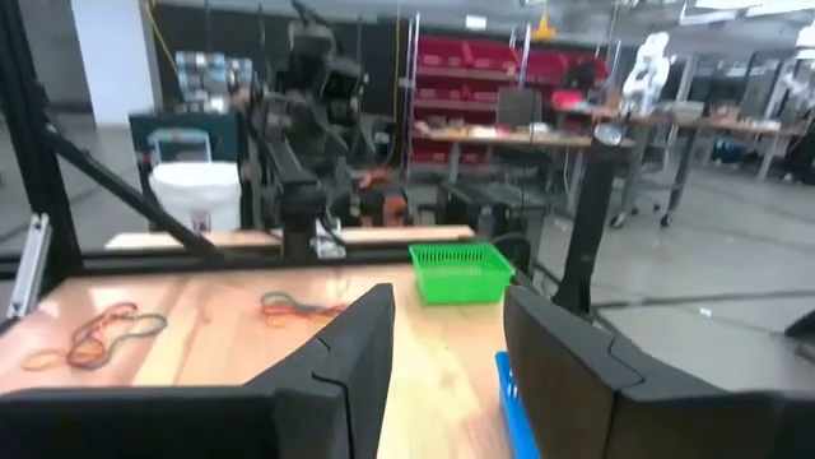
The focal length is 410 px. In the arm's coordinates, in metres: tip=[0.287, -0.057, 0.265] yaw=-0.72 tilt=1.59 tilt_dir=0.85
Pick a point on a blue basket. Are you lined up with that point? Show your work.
Blue basket: pixel (516, 426)
Spot straight below the gripper: below the image
Error right in the image ~ 0.098 m
Error up in the image ~ 0.198 m
Image right, in the arm's axes = (cos(yaw), sin(yaw)) = (cos(-0.72), sin(-0.72)) = (0.752, -0.659)
Image up, in the arm's axes = (-sin(yaw), cos(yaw)) = (0.659, 0.752)
Move = error right * image right + error up * image up = 0.098 * (0.752, -0.659) + 0.198 * (0.659, 0.752) = (0.204, 0.084) m
Goal = tip + move = (0.287, -0.057) + (0.204, 0.084) = (0.491, 0.027) m
Length of the move = sqrt(0.204**2 + 0.084**2) = 0.221 m
Lined up (within 0.02 m)? 0.221 >= 0.02, so no
